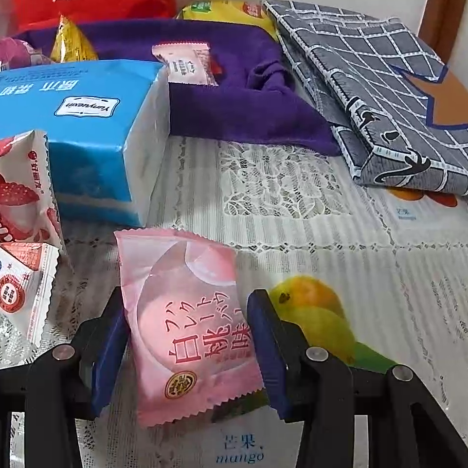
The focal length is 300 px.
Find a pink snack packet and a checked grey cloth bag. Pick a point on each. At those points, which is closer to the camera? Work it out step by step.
Pink snack packet: pixel (190, 337), depth ≈ 9.0 cm
Checked grey cloth bag: pixel (404, 122), depth ≈ 18.2 cm
Depths: 9.0 < 18.2
Closer to the camera: pink snack packet
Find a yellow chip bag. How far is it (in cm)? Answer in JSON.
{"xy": [72, 45], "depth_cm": 24.4}
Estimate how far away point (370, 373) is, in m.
0.064
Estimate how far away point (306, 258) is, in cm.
14.0
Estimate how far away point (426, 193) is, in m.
0.173
